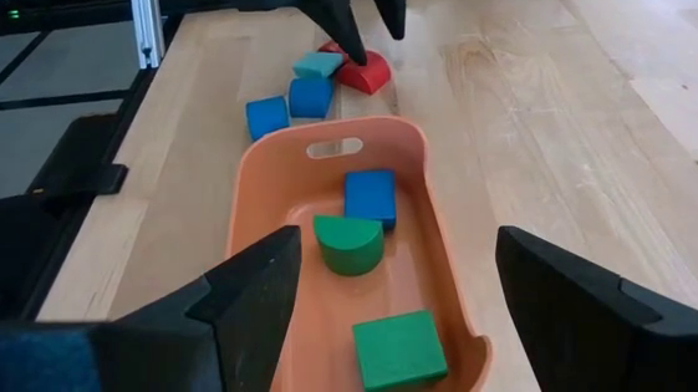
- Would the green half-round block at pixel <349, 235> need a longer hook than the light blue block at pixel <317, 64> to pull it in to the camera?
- No
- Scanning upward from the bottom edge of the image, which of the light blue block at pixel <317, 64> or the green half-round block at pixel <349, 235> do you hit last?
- The light blue block
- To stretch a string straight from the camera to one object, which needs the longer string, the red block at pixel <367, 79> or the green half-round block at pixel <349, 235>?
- The red block
